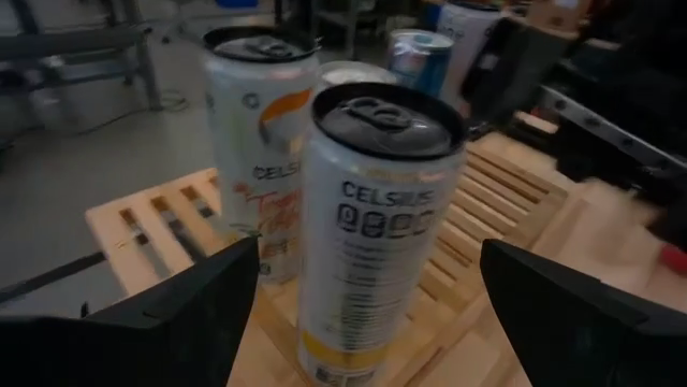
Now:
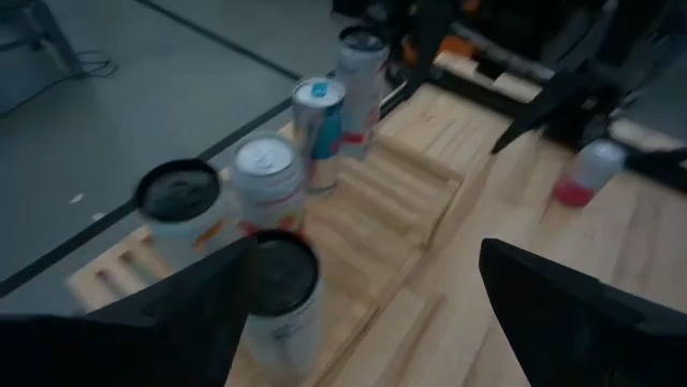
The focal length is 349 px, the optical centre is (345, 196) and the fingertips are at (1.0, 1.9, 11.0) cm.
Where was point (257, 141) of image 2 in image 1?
[347, 69]
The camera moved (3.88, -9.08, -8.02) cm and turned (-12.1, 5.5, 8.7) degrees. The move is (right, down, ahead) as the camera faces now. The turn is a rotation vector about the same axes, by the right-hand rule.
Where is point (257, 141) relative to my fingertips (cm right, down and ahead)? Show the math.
Same point in image 1: (347, 69)
Lens distortion: small
Corrected for the turn = (347, 69) rotated by (12.1, -5.5, -8.7) degrees = (284, -20)
Parallax in y = -20 - 141 = -161 px
Pixels from centre = -20 - 196 = -216 px
Depth = (focal length * move down - pixels from centre * move ahead) / parallax = (349 * (-9.08) - (-216) * (-8.02)) / (-161) = (-3168.92 - 1732.32) / (-161) = -4901.24 / (-161) = 30.4 cm
Right of the camera = (x - centre x) * depth / focal length = (257 - 345) * 30.4 / 349 = -7.7 cm
Down from the camera = (y - centre y) * depth / focal length = (141 - 196) * 30.4 / 349 = -4.8 cm
Offset = (right, down, depth) - fingertips = (-7.7, -4.8, 30.4) - (1.0, 1.9, 11.0) = (-8.7, -6.7, 19.4) cm
If I closed now, would that point be between the fingertips? no
